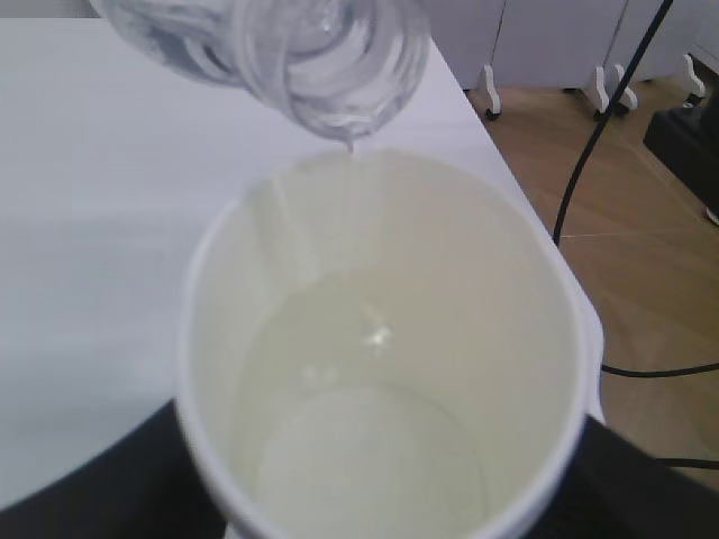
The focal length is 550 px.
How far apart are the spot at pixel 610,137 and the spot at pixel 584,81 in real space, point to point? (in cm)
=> 21.4 cm
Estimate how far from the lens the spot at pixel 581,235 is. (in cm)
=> 134.6 cm
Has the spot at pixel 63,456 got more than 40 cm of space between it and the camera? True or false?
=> False
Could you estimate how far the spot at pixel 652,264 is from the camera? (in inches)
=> 50.6 in
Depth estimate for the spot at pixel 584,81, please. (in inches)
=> 69.8 in
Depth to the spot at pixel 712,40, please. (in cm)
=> 183.7 cm
